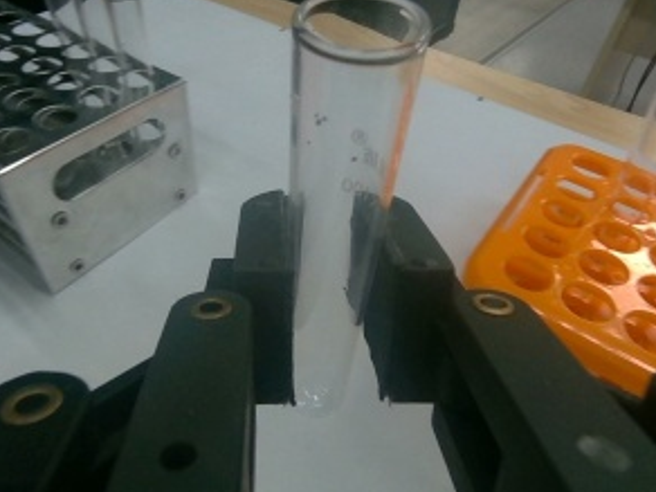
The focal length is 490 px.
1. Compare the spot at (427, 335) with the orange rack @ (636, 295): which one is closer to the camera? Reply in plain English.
I'd say the spot at (427, 335).
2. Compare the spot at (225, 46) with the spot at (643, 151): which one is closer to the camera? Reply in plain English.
Should be the spot at (643, 151).
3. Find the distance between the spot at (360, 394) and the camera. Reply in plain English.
Its depth is about 8.2 inches.
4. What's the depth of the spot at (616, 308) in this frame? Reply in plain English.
Approximately 7.4 inches.
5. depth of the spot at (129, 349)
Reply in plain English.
I'd estimate 8.3 inches.
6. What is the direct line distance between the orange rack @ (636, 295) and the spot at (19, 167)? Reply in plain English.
~9.6 inches
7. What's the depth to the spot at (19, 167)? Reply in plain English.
Maybe 7.2 inches.
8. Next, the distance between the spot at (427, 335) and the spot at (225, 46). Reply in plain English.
Close to 16.1 inches.
